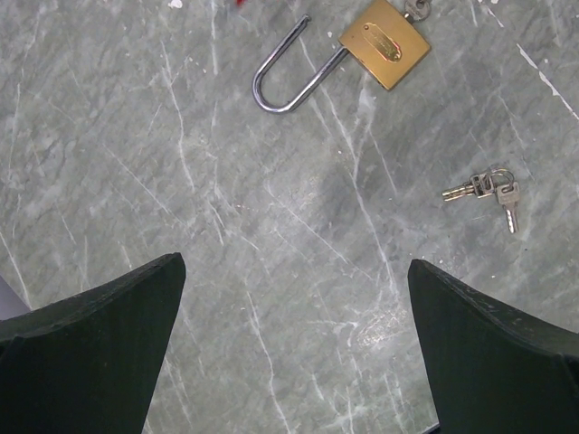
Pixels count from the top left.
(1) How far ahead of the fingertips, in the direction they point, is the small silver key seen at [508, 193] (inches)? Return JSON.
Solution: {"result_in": 5.2}
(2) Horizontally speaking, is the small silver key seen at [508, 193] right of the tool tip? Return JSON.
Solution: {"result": true}
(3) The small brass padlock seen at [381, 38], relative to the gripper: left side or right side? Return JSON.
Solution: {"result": "right"}
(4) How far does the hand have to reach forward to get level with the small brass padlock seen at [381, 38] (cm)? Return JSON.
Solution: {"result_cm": 21.4}
